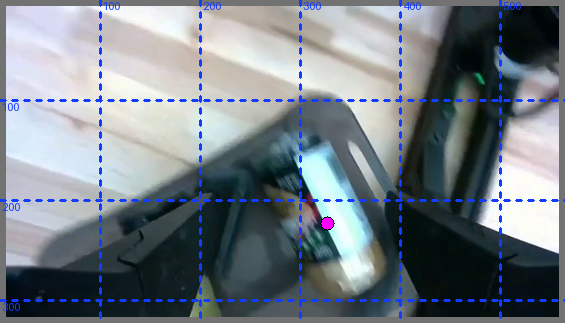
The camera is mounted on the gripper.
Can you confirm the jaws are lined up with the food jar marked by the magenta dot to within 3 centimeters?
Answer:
no
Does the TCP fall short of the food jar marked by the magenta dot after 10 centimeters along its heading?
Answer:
no
